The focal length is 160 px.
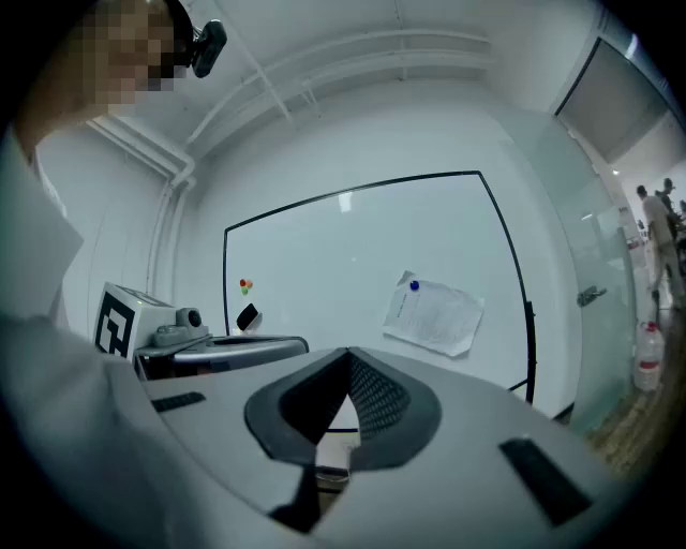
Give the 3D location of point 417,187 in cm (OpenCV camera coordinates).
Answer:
(25.8, -31.1, 52.1)

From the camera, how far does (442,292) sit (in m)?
0.460

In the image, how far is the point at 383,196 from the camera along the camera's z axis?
0.534 m

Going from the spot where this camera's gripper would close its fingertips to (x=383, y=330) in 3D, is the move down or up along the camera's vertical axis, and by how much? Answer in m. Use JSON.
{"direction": "down", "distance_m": 0.122}

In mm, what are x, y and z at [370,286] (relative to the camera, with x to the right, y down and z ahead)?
(74, 43, 495)

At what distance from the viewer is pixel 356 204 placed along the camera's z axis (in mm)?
544

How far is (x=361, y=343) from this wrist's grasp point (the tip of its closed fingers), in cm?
40.3

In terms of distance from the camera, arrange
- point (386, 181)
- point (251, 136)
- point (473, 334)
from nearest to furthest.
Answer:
point (473, 334)
point (386, 181)
point (251, 136)

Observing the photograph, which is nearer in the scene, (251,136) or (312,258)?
(312,258)

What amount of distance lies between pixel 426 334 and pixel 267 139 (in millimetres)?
1902

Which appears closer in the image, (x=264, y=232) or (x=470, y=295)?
(x=470, y=295)

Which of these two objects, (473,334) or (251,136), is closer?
(473,334)

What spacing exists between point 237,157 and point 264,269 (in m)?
1.568

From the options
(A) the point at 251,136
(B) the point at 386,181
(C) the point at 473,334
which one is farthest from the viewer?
(A) the point at 251,136

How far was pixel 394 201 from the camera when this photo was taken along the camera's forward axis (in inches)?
20.69

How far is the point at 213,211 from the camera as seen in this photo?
1150mm

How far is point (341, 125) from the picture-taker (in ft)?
3.313

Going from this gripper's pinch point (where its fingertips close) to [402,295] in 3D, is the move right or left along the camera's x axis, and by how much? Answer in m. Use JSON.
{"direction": "right", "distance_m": 0.179}

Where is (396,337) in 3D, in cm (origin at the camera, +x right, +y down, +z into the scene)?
(15.1, 19.4, 46.0)

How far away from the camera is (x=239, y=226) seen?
61.2cm

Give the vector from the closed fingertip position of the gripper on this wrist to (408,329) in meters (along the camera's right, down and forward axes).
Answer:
(0.196, 0.119, 0.351)

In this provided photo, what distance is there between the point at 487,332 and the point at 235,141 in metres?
2.602

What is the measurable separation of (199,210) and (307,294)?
1661mm

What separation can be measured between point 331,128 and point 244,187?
843mm

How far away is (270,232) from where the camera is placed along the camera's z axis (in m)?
0.580

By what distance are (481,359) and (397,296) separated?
0.366 metres

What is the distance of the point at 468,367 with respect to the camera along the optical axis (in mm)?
404
